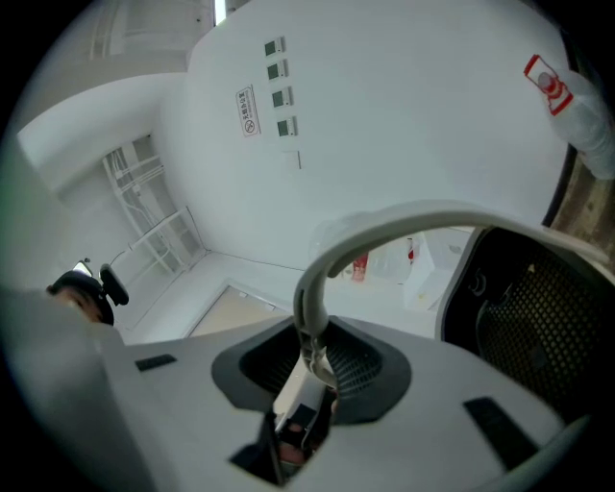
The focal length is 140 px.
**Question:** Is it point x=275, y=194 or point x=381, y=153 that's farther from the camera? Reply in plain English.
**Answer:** Measured from the camera, the farther of point x=275, y=194 and point x=381, y=153 is point x=275, y=194.

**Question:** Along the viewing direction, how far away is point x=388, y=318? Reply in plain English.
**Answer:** The distance from the camera to point x=388, y=318 comes out to 86.1 centimetres.

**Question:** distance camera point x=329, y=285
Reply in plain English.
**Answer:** The distance from the camera to point x=329, y=285 is 111.6 centimetres.

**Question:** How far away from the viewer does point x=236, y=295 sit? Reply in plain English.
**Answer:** The distance from the camera to point x=236, y=295 is 124.2 centimetres.

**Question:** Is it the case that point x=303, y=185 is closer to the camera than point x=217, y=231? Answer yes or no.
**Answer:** Yes

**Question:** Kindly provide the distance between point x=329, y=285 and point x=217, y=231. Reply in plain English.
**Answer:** The distance separating point x=329, y=285 and point x=217, y=231 is roughly 119.0 centimetres.

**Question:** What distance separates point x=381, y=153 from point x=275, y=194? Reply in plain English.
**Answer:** Straight-line distance, point x=381, y=153 to point x=275, y=194: 56.1 centimetres.

